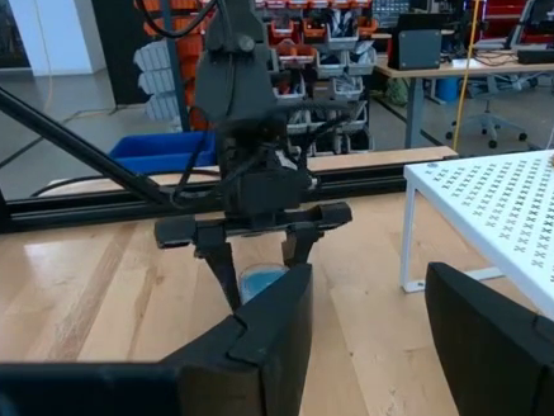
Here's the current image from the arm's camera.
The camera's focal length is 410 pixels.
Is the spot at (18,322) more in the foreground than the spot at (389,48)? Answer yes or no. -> Yes.
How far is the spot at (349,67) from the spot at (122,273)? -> 1.83 metres.
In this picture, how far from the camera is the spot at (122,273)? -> 0.49 metres.
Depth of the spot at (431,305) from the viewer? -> 0.10 metres.
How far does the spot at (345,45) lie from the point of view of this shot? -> 2.02 metres.
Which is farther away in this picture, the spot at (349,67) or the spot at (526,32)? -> The spot at (526,32).
